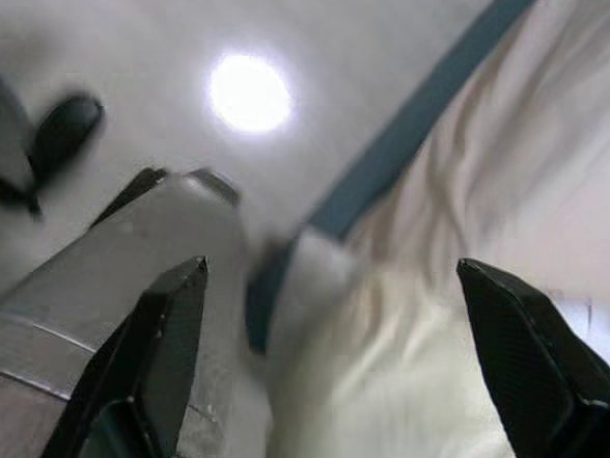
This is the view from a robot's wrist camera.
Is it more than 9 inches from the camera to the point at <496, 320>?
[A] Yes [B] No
B
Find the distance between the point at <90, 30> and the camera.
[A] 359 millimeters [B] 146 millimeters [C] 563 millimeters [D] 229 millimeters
C
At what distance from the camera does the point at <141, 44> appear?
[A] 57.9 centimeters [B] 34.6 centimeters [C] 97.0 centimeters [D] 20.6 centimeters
A
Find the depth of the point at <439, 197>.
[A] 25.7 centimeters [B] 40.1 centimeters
B
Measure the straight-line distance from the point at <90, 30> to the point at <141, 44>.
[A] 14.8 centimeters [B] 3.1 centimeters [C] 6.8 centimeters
C
